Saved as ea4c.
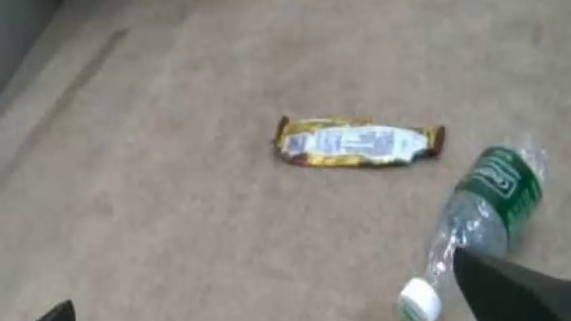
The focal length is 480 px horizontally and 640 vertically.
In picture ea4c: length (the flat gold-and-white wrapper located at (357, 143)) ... 0.198 m.
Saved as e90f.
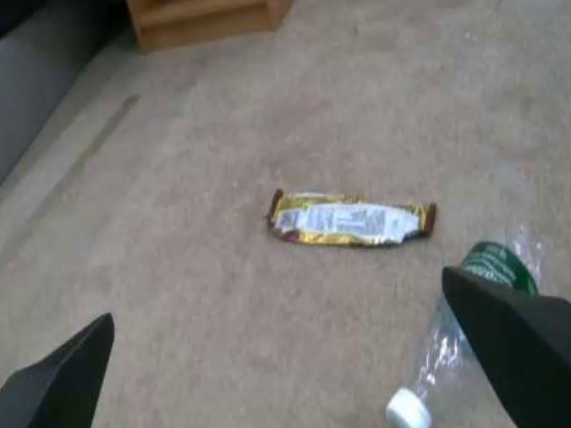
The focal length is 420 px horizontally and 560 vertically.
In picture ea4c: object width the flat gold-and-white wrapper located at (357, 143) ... 0.054 m.
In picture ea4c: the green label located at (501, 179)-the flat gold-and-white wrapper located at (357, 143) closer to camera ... The green label.
